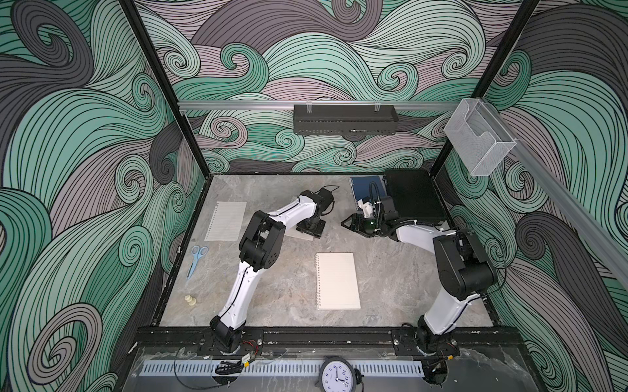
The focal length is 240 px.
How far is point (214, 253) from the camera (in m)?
0.95
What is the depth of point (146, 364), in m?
0.71
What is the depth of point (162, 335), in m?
0.77
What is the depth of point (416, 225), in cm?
64.7
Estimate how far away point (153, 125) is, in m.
0.86
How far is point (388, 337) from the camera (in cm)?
76.5
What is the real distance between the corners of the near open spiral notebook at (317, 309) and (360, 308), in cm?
14.8
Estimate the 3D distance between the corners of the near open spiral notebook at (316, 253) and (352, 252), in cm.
14.3
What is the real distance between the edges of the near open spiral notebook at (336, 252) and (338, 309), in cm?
20.6
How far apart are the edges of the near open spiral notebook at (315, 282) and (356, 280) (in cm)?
15.0
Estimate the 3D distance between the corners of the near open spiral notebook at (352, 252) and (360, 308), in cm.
20.2
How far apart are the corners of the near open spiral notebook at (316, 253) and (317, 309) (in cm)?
20.1
